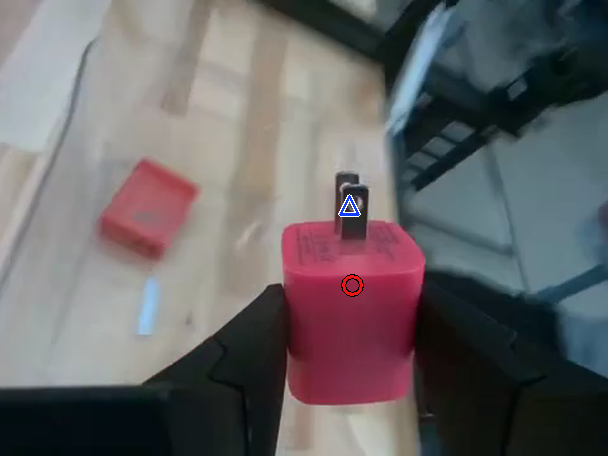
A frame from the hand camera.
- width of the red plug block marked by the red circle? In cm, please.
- ~3.2 cm
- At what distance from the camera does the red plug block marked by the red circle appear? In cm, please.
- ~9.4 cm
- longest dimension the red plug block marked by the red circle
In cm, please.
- ~5.9 cm
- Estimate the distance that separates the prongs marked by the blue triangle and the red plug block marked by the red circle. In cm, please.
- ~2.1 cm
